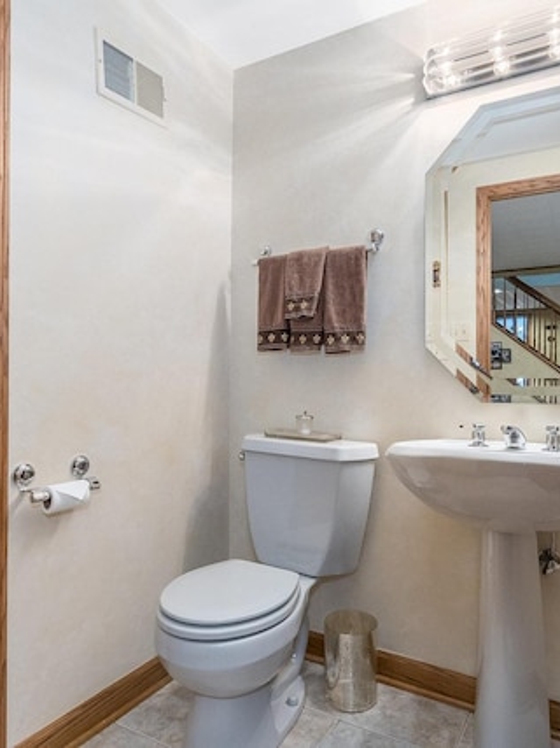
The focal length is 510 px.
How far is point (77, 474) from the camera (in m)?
1.33
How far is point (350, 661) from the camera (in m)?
1.62
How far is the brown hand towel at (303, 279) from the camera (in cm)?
181.1
